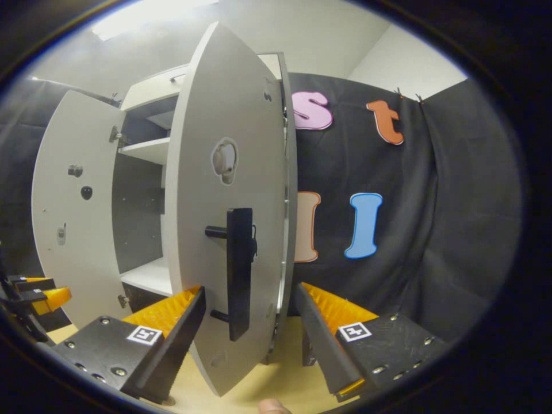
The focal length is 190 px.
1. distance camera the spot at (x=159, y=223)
0.640 meters.
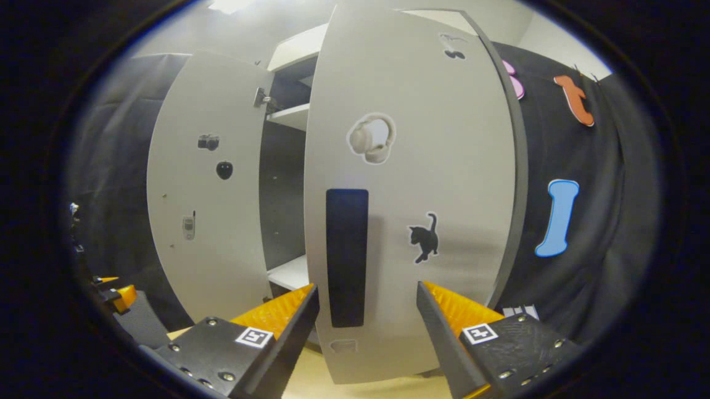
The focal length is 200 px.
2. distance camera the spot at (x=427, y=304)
0.111 meters.
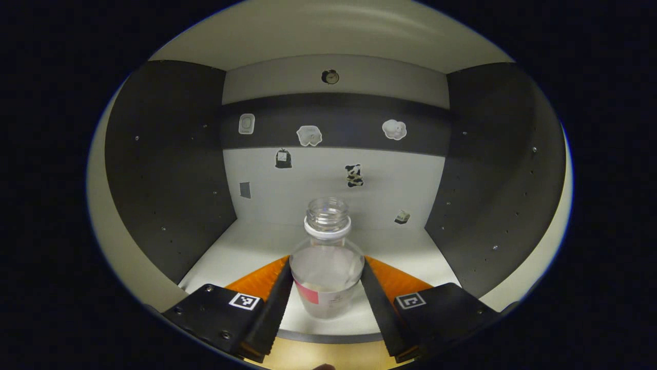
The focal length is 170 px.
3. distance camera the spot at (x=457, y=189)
0.242 meters.
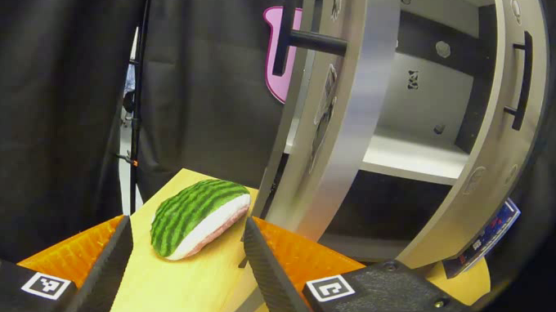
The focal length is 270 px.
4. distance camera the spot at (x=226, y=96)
0.644 meters.
